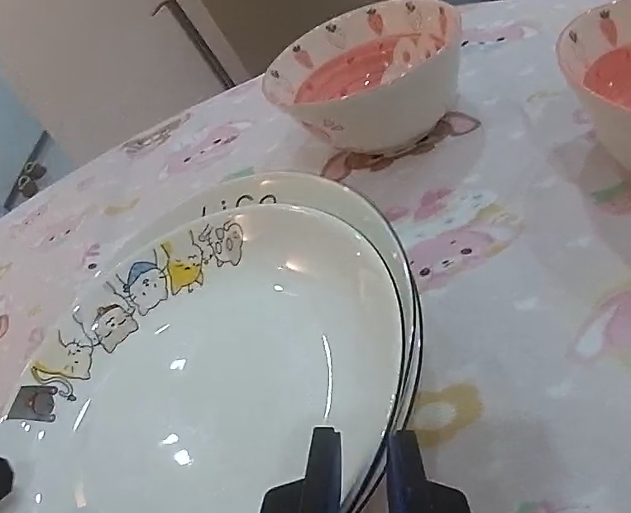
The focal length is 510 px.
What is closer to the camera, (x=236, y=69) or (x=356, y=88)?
(x=356, y=88)

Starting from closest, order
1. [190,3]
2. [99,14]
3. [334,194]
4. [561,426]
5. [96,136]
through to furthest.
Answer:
1. [561,426]
2. [334,194]
3. [190,3]
4. [99,14]
5. [96,136]

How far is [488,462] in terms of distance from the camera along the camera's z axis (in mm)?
159

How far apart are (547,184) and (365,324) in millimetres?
122

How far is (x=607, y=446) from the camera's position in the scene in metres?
0.142

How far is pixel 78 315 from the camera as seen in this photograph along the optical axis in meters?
0.244

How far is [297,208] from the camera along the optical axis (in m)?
0.215

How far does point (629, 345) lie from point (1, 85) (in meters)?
3.916

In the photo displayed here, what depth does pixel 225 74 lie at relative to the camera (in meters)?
1.487

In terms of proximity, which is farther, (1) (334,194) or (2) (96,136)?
(2) (96,136)

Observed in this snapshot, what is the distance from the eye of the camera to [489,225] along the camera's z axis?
0.746 ft

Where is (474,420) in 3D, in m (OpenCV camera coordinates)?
(0.058, 0.059, 0.172)

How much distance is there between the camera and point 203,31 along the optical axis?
1392 mm

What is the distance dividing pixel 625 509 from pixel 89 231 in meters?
0.429

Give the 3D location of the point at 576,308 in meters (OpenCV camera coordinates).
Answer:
(0.102, 0.019, 0.181)

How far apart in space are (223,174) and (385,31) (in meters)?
0.153

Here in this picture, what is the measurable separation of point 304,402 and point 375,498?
0.045 metres

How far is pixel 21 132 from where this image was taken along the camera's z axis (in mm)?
3169

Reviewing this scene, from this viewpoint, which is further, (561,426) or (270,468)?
(270,468)

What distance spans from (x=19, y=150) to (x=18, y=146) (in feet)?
0.084

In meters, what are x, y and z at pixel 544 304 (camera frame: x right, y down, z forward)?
(0.091, 0.018, 0.188)

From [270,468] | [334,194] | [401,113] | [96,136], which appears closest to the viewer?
[270,468]

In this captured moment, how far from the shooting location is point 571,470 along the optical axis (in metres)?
0.143
